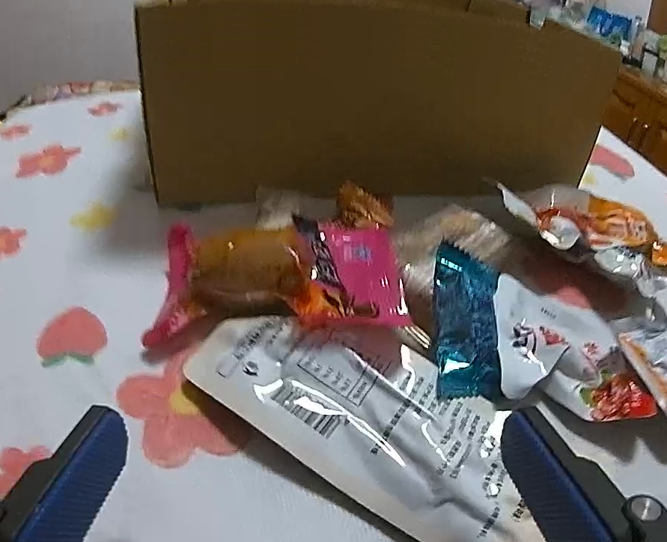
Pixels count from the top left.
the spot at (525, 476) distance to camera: 0.096 m.
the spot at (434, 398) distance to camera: 0.168 m.
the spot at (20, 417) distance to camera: 0.147 m.
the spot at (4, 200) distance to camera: 0.261 m.
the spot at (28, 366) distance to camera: 0.166 m.
